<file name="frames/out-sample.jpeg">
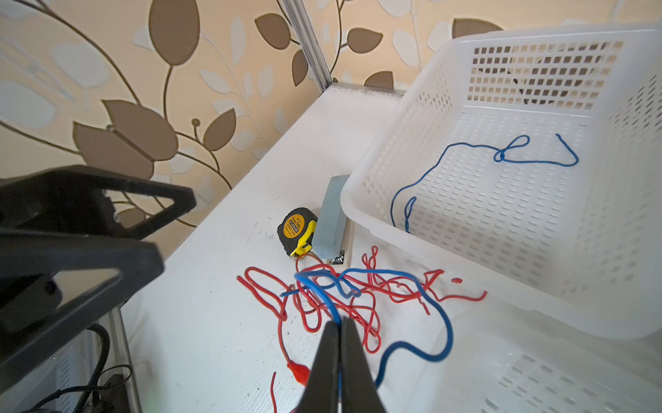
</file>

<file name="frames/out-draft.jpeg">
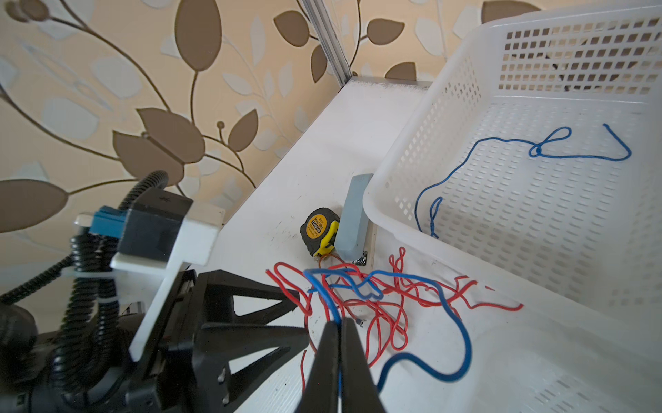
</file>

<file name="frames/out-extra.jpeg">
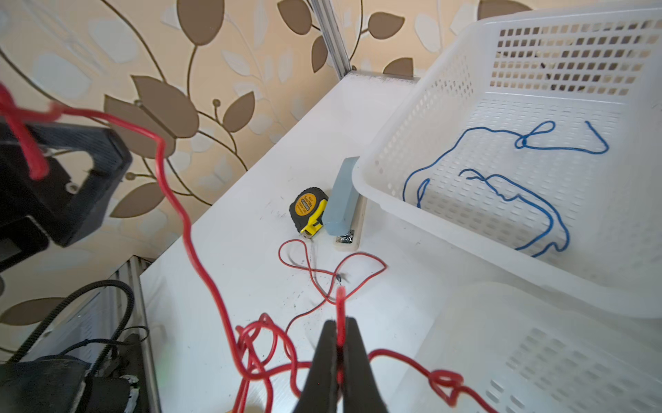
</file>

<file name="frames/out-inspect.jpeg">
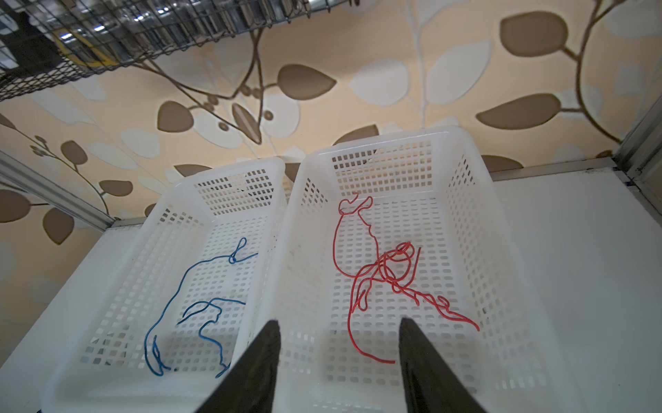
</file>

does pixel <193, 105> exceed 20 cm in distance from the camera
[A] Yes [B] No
[A]
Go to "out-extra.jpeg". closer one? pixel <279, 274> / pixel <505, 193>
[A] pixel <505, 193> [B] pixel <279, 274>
[A]
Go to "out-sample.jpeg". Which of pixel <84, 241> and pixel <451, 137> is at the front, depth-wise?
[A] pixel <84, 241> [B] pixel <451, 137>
[A]
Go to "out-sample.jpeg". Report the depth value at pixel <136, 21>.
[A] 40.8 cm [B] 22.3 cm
[A]
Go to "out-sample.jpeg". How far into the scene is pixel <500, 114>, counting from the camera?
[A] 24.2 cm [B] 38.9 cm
[B]
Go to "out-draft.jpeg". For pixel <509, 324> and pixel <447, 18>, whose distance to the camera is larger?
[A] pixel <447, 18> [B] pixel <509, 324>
[A]
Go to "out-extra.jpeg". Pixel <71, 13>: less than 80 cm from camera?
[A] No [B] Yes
[B]
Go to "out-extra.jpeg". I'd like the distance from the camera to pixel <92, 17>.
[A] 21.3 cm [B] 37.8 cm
[B]
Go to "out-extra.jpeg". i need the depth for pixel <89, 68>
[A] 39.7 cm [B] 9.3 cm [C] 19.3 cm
[A]
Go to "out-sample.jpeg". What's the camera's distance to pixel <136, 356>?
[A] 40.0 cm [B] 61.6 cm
[A]
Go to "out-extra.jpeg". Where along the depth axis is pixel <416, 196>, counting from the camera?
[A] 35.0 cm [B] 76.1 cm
[A]
